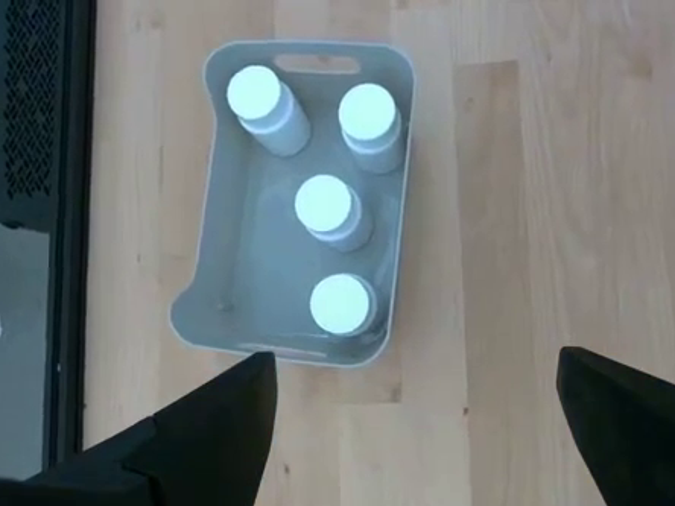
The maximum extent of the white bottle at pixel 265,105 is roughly 7 cm.
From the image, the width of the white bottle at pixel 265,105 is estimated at 4 cm.
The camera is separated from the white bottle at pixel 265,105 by 31 cm.
